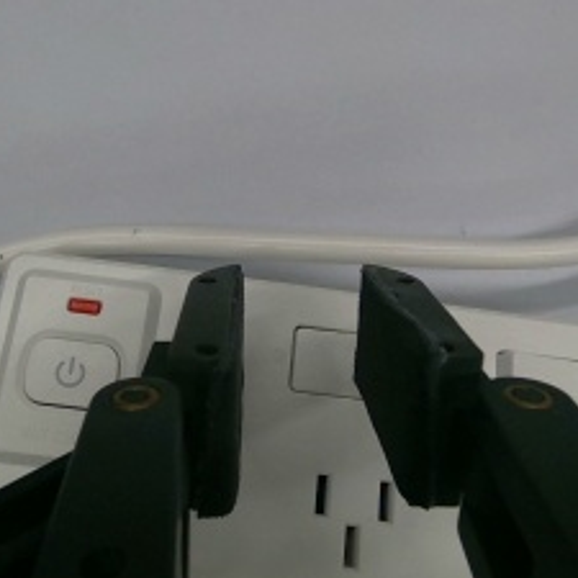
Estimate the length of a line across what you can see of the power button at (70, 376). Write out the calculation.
Physical size ≈ 1.3 cm
Endpoints: (67, 407), (75, 341)
Apparent size = sqrt((75 - 67)^2 + (407 - 341)^2) = 66 px
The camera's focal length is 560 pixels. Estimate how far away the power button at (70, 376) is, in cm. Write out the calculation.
Distance = focal length * physical size / apparent size = 560 * 1.3 / 66 = 11.0 cm
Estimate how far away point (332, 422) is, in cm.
11.3
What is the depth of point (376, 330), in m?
0.090
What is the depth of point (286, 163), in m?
0.154
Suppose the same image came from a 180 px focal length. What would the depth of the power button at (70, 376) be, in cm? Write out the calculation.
Distance = focal length * physical size / apparent size = 180 * 1.3 / 66 = 3.5 cm
